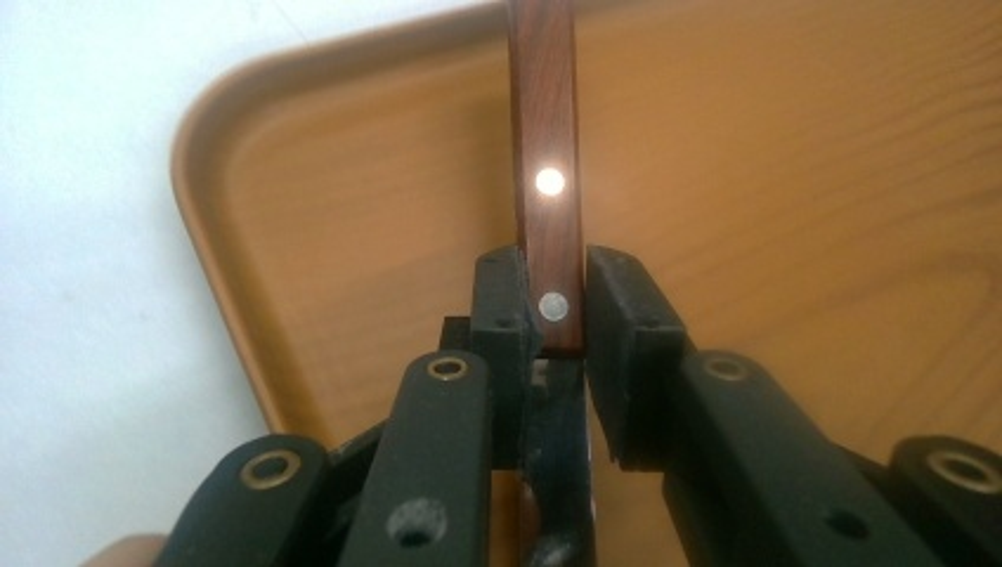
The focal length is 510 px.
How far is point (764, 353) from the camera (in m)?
0.142
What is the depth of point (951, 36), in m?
0.214
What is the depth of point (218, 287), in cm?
10.8
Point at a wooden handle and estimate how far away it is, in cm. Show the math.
Location: (558, 284)
Edges: (516, 179), (578, 177)
Span in the image = √((578 - 516)² + (179 - 177)²) = 62 px
Actual span ≈ 1.2 cm
Distance = focal length · actual span / span in the image = 510 · 1.2 / 62 = 9.9 cm
